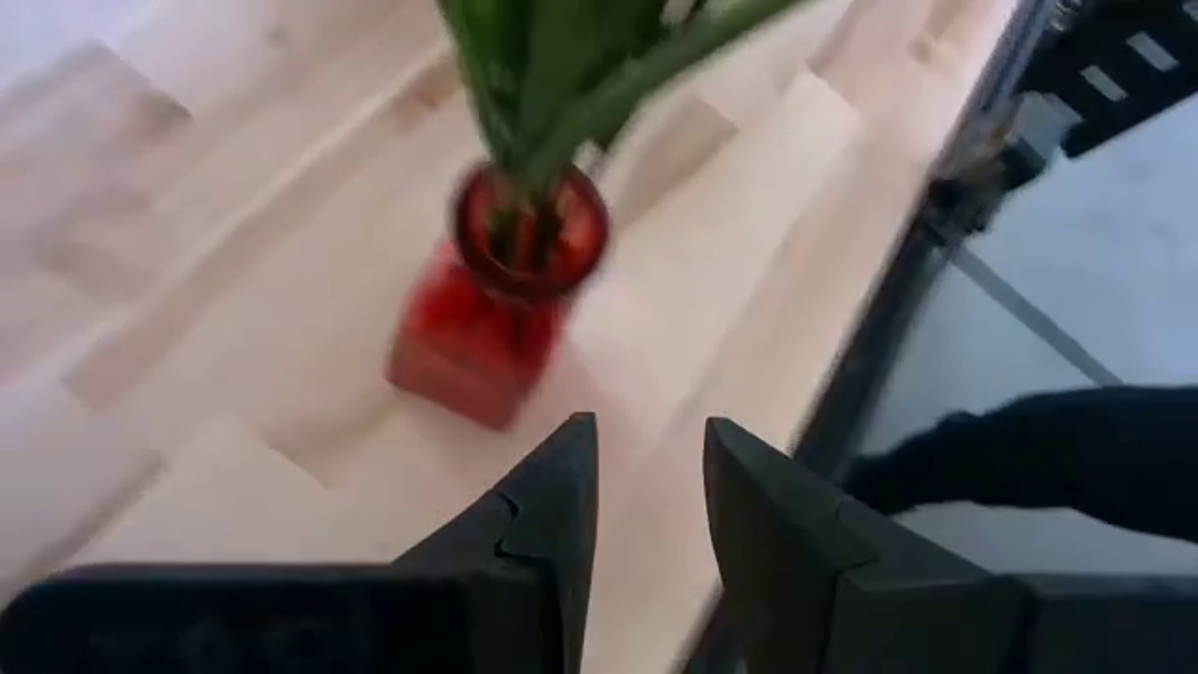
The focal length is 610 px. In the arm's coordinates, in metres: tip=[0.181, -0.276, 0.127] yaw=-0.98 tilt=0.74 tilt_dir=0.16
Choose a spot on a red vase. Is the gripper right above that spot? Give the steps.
Red vase: at (476, 352)
Going straight down, the gripper lands at: (510, 492)
Offset right in the image ≈ -0.025 m
Offset up in the image ≈ 0.033 m
Image right, in the arm's axes = (cos(yaw), sin(yaw)) = (cos(-0.98), sin(-0.98)) = (0.557, -0.830)
Image up, in the arm's axes = (-sin(yaw), cos(yaw)) = (0.830, 0.557)
Move = offset right × image right + offset up × image up = -0.025 × (0.557, -0.830) + 0.033 × (0.830, 0.557) = (0.013, 0.039) m
Target = tip + move = (0.181, -0.276) + (0.013, 0.039) = (0.194, -0.237) m
Length of the move = √(0.013² + 0.039²) = 0.041 m
Lined up (within 0.02 m)? 0.041 ≥ 0.02, so no
